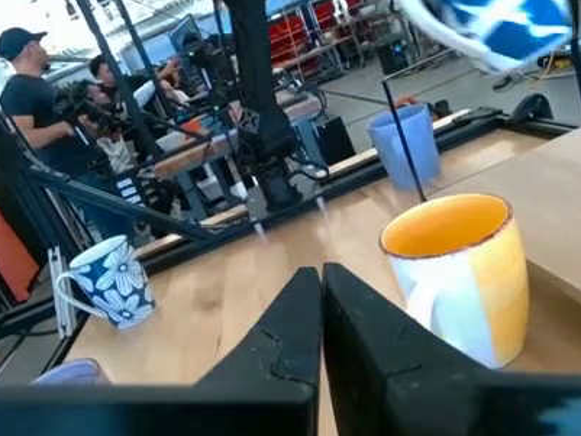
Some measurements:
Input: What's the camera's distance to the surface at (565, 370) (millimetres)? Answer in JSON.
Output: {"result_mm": 304}
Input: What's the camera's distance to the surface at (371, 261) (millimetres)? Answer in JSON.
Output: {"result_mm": 537}
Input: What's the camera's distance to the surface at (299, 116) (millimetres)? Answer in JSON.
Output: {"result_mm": 2154}
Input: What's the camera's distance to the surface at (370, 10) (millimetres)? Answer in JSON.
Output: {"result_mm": 4813}
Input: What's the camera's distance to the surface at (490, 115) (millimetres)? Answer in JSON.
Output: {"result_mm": 796}
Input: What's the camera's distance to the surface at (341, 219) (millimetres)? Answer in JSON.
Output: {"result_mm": 687}
